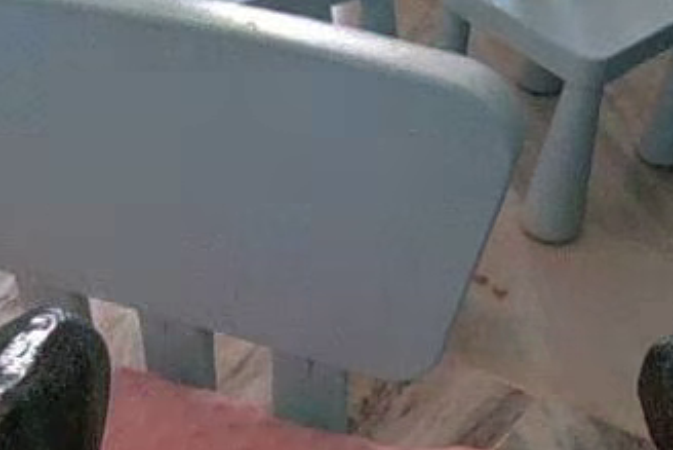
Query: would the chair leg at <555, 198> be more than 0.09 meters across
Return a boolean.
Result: false
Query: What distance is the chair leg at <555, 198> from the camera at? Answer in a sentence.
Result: The z-distance from the camera to the chair leg at <555, 198> is 115.3 centimeters.
